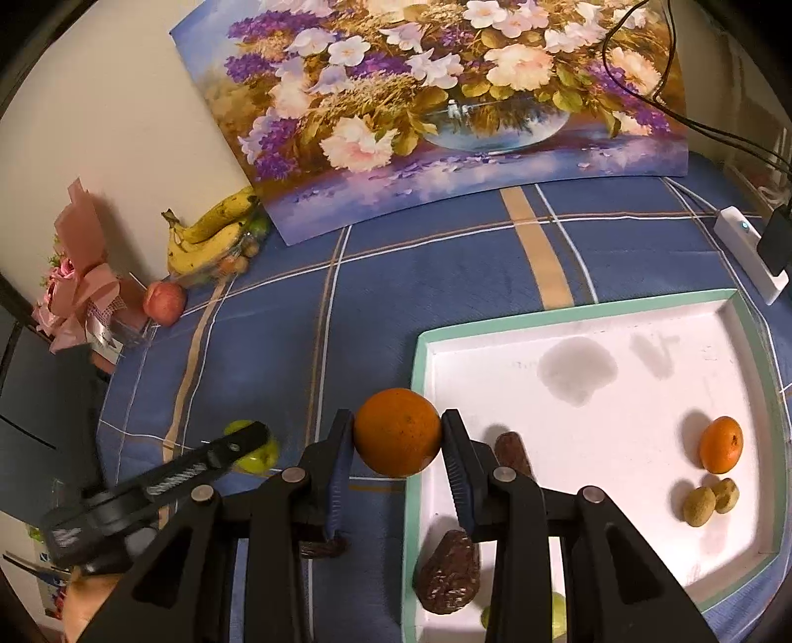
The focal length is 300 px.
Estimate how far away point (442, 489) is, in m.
0.182
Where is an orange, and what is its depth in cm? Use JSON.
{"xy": [397, 432], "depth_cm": 10.2}
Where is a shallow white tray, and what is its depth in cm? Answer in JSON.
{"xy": [609, 393], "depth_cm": 17.0}
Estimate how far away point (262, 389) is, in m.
0.280
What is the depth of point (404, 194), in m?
0.328
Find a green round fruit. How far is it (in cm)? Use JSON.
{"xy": [257, 463], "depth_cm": 18.7}
